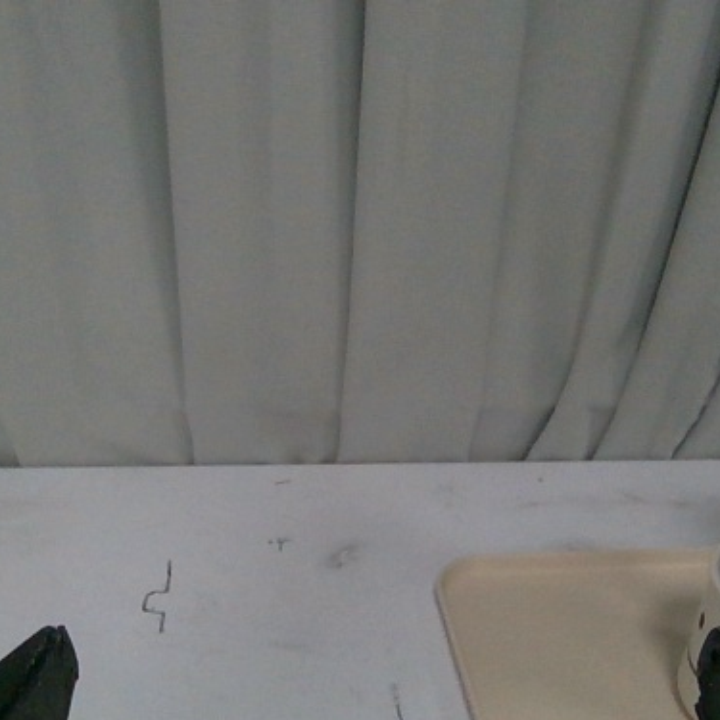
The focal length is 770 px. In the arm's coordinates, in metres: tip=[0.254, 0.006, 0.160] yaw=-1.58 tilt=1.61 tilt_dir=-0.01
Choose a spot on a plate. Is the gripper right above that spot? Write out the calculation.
Plate: at (571, 672)
Where the gripper would land: below the image
Offset right in the image ≈ 0.151 m
Offset up in the image ≈ 0.250 m
Image right, in the arm's axes = (cos(yaw), sin(yaw)) = (cos(-1.58), sin(-1.58)) = (-0.009, -1.000)
Image up, in the arm's axes = (-sin(yaw), cos(yaw)) = (1.000, -0.009)
Move = offset right * image right + offset up * image up = 0.151 * (-0.009, -1.000) + 0.250 * (1.000, -0.009) = (0.249, -0.153) m
New position = tip + move = (0.254, 0.006) + (0.249, -0.153) = (0.503, -0.147) m
Length of the move = sqrt(0.249^2 + (-0.153)^2) = 0.292 m
Lined up (within 0.02 m)? 0.292 >= 0.02, so no
